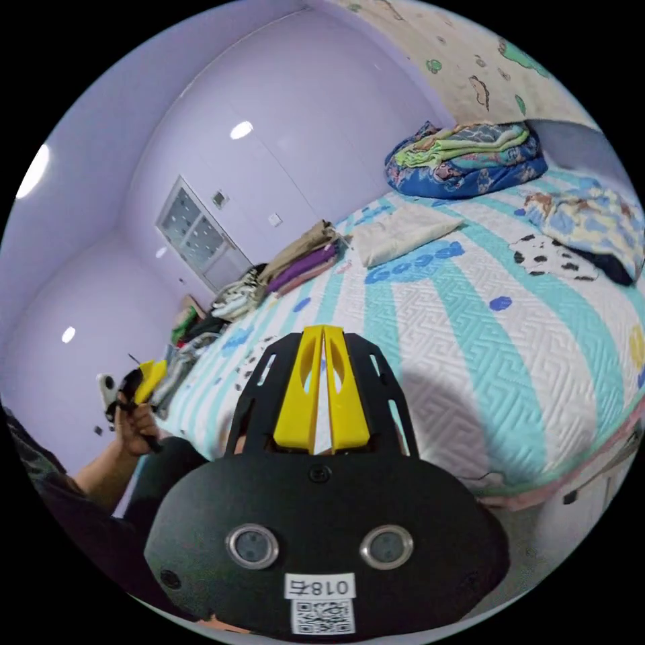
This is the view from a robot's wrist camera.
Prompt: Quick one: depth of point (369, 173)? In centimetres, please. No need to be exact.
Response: 114

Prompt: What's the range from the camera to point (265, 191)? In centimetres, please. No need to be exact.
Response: 136

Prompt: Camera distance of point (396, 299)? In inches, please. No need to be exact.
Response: 13

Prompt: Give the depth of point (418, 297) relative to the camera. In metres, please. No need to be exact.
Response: 0.30

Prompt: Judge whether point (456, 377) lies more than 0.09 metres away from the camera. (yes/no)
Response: yes

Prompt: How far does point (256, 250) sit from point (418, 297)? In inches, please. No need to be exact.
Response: 73

